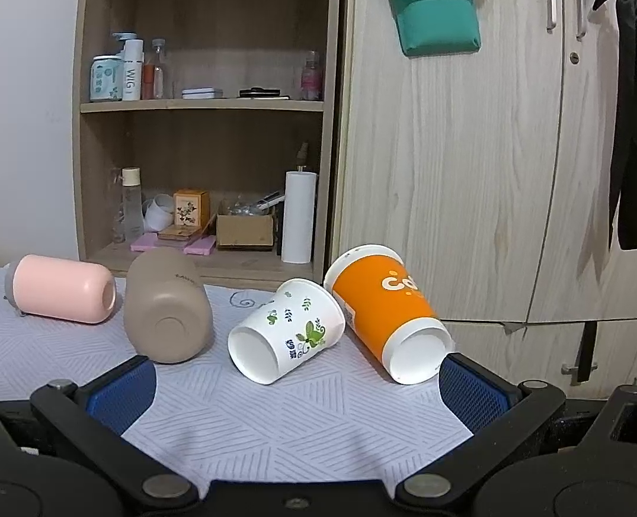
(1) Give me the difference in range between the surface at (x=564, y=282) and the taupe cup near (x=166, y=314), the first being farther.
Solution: about 0.427 m
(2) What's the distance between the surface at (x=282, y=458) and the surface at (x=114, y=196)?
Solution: about 0.807 m
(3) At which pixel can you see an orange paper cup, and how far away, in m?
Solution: (x=387, y=312), 0.361 m
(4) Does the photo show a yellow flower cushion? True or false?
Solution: false
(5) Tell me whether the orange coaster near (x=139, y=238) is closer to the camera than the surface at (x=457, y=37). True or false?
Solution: I can't tell, because I don't see any orange coaster.
